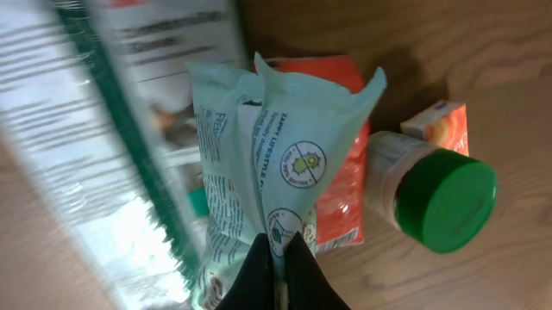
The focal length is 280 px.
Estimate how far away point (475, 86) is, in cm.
27.3
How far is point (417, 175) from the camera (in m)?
0.178
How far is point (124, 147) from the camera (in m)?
0.169
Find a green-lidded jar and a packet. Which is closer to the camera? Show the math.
Green-lidded jar: pixel (429, 185), depth ≈ 17.0 cm
Packet: pixel (437, 126), depth ≈ 22.8 cm
Compare the depths: 17.0 < 22.8
Closer: green-lidded jar
